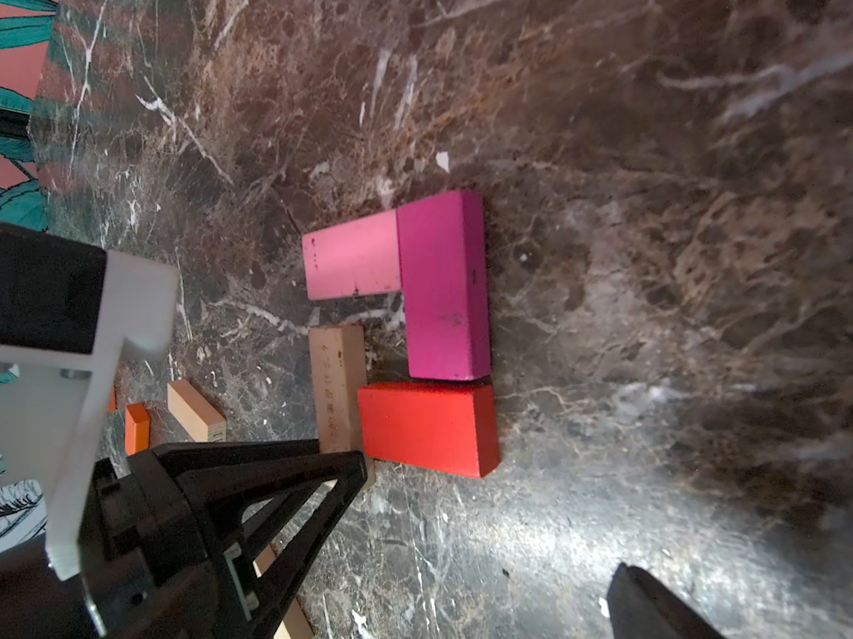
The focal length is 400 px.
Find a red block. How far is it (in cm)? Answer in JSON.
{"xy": [427, 425], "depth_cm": 15.5}
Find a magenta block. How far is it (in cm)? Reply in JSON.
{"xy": [442, 221], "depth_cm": 13.7}
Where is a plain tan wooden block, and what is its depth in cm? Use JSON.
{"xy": [188, 405], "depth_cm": 31.5}
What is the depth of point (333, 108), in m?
0.18
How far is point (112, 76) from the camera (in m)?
0.36
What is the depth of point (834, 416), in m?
0.09
